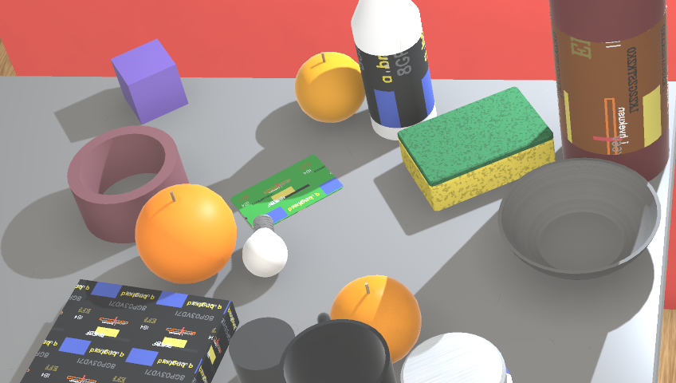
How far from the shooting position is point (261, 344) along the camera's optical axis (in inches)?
42.02

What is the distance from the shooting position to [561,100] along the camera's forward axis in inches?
45.20

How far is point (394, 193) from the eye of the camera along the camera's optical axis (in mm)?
1219

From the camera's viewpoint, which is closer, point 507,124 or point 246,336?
point 246,336

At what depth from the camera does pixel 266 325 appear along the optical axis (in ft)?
3.544

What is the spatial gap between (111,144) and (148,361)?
246 mm

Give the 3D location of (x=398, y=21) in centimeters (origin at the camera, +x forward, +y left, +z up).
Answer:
(118.5, -5.0, 14.0)

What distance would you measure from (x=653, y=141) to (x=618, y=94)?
0.224 feet

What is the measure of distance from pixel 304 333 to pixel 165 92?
420mm

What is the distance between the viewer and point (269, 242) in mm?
1153

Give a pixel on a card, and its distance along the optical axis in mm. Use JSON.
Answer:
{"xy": [288, 191], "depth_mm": 1243}

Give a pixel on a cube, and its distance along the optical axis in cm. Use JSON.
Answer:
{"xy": [149, 81], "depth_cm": 131.9}

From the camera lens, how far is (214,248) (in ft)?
3.749

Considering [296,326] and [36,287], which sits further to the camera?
[36,287]

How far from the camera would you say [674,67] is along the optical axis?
5.482 ft

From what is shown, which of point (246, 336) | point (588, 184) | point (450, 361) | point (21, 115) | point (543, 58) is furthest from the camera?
point (543, 58)

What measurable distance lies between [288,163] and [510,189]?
220 mm

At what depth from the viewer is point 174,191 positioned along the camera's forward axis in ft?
3.796

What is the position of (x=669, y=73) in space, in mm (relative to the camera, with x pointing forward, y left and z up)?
(1679, -387, 137)
